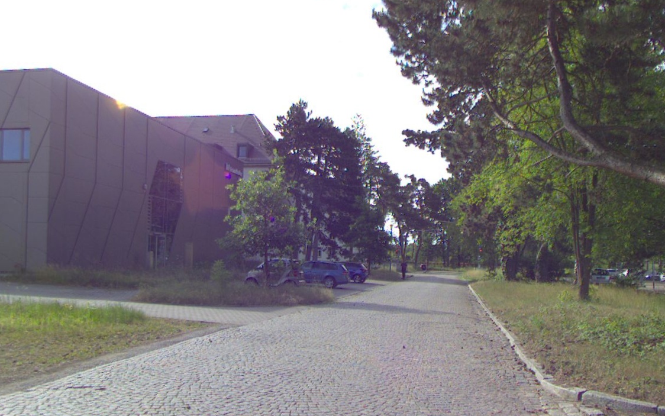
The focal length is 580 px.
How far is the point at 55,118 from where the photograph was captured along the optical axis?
97.9 ft

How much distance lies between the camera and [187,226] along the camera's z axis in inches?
1758

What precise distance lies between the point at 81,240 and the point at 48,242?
8.86ft

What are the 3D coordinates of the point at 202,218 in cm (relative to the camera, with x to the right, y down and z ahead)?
(-1071, 85, 4749)

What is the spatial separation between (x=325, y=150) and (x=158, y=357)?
57714 mm

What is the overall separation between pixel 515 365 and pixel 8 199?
2826 centimetres

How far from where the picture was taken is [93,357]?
25.6 feet

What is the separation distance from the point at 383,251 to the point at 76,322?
44.9 meters

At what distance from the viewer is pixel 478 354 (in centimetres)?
929

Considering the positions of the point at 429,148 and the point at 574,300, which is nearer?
the point at 574,300

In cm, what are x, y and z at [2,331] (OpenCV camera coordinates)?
(-575, 206, 987)

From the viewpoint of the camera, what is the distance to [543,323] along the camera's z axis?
40.3 feet

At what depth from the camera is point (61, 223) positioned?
2999 cm

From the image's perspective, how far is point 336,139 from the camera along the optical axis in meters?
63.9

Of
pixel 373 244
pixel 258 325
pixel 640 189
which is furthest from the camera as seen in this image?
pixel 373 244

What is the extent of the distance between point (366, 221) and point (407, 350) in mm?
44635

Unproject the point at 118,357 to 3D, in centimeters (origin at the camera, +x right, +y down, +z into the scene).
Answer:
(-294, 198, 780)

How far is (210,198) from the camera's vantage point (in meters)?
48.9

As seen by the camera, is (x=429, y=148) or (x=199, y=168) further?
(x=199, y=168)

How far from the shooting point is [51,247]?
2945 cm

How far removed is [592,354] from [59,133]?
94.7 ft

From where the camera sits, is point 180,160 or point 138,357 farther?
point 180,160

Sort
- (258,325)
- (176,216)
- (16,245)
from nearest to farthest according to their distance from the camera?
(258,325) < (16,245) < (176,216)
